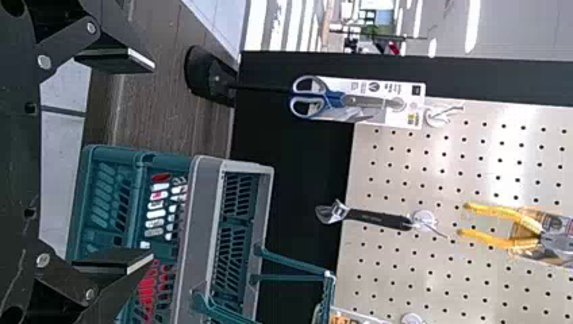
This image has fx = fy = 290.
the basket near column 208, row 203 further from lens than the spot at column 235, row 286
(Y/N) N.
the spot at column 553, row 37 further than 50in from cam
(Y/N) Y.
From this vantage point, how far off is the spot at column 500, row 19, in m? 3.162
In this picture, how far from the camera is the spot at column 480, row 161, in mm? 473
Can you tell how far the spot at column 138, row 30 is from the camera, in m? 0.349
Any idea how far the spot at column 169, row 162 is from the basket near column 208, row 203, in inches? 2.4
